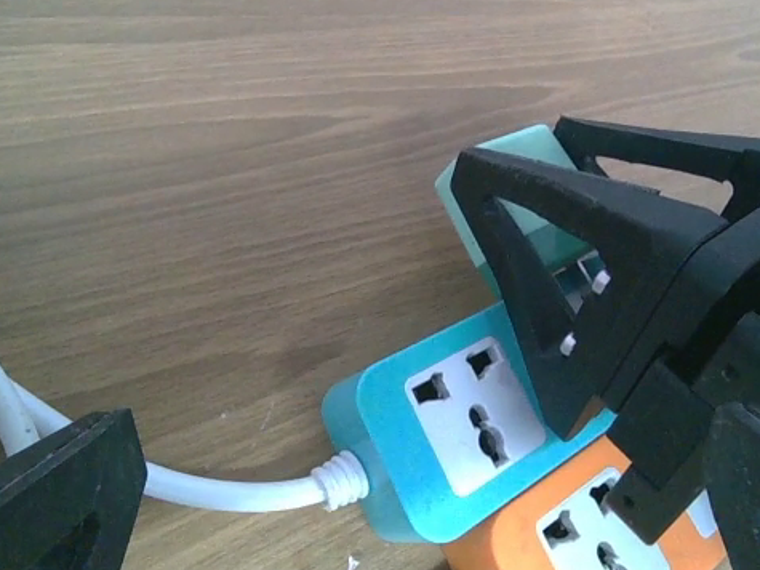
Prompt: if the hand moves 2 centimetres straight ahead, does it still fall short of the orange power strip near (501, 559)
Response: Yep

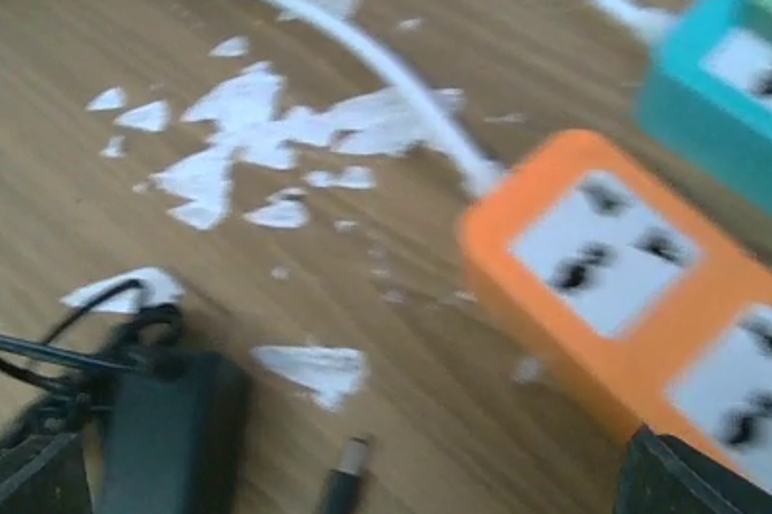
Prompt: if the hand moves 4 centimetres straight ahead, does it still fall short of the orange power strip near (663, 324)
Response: Yep

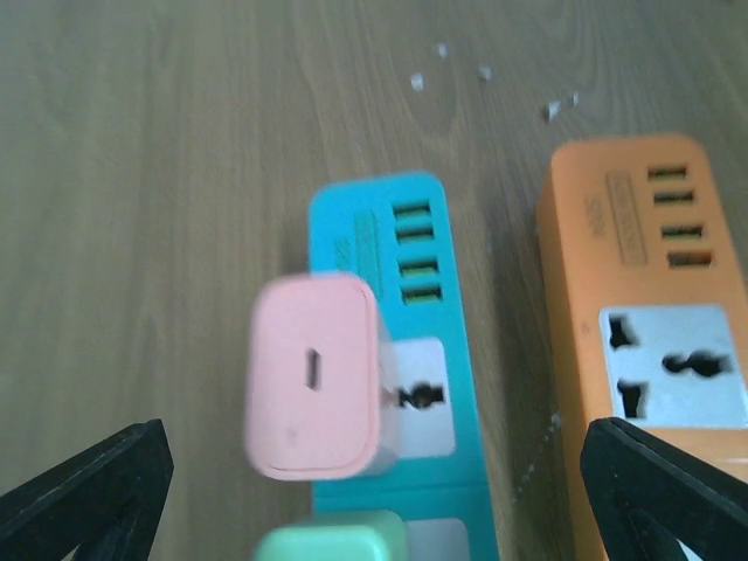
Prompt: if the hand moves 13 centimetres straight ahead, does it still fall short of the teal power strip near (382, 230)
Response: Nope

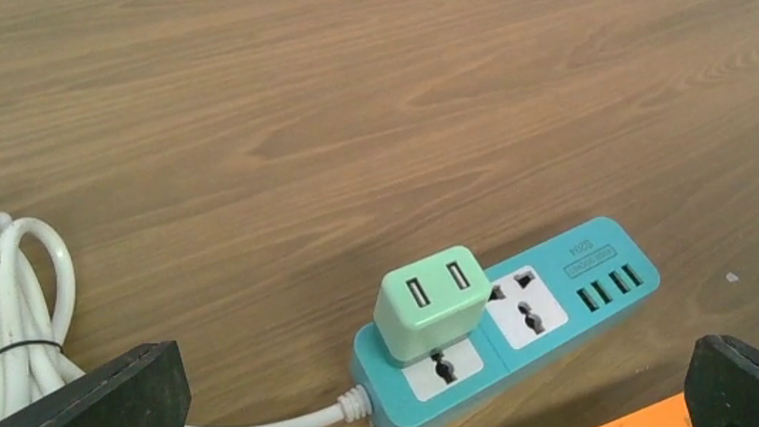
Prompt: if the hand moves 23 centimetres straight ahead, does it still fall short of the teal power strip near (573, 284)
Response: Nope

